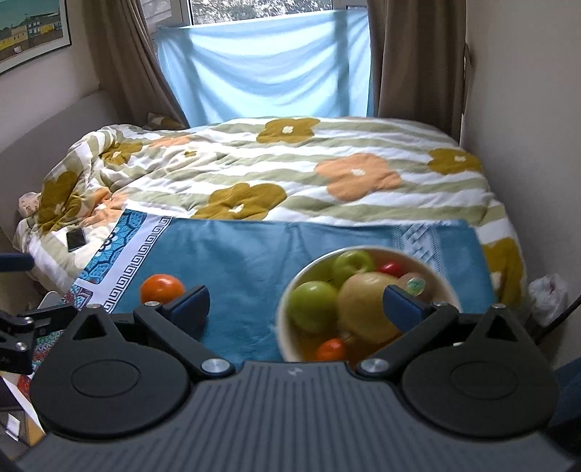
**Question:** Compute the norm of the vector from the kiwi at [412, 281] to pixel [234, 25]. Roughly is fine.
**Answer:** 163 cm

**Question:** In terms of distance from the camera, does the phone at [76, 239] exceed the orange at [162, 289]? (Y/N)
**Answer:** Y

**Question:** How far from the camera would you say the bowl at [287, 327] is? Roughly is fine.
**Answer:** 27 cm

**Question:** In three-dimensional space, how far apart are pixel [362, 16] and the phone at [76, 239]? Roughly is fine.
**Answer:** 173 cm

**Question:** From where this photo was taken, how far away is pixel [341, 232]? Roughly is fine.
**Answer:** 42 cm

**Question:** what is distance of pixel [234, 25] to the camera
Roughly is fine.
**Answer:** 124 cm

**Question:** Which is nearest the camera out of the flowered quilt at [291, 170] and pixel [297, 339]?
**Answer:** pixel [297, 339]

